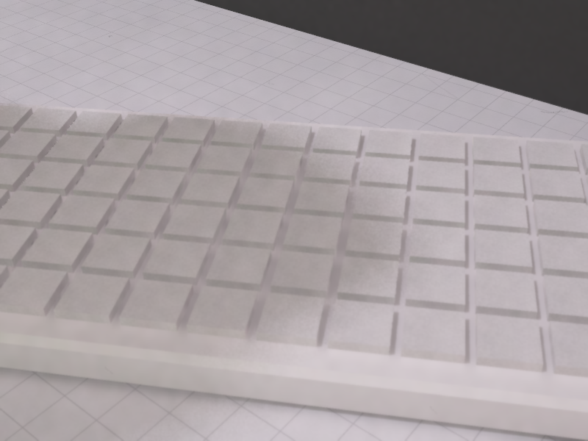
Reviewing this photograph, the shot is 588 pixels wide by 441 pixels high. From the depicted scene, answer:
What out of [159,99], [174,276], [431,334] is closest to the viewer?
[431,334]

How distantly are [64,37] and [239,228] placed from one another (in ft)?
0.73

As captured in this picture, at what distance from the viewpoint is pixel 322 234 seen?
0.23 meters

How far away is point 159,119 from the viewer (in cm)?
29.6

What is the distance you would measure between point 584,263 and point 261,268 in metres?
0.09

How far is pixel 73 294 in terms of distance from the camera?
0.21 meters

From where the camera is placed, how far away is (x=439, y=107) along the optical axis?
13.16 inches

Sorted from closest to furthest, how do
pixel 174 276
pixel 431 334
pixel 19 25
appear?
pixel 431 334 < pixel 174 276 < pixel 19 25

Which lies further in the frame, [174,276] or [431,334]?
[174,276]

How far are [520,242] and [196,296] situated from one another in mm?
97

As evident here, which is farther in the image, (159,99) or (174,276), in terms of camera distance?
(159,99)

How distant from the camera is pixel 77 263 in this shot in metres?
0.23

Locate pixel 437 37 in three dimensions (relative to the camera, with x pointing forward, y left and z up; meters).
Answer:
(0.355, -0.067, 0.085)

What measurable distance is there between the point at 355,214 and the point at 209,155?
0.06 meters

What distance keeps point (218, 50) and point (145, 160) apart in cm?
13.0

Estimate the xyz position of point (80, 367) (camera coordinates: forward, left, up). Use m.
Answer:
(0.207, 0.058, -0.040)

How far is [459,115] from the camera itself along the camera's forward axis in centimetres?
32.8

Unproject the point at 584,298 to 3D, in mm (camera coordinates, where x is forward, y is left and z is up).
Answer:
(208, -79, -21)

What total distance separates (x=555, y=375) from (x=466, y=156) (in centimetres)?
10.5

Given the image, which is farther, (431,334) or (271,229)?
(271,229)

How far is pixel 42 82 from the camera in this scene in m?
0.36

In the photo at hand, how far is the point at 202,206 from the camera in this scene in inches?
9.77

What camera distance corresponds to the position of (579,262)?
22.1 cm
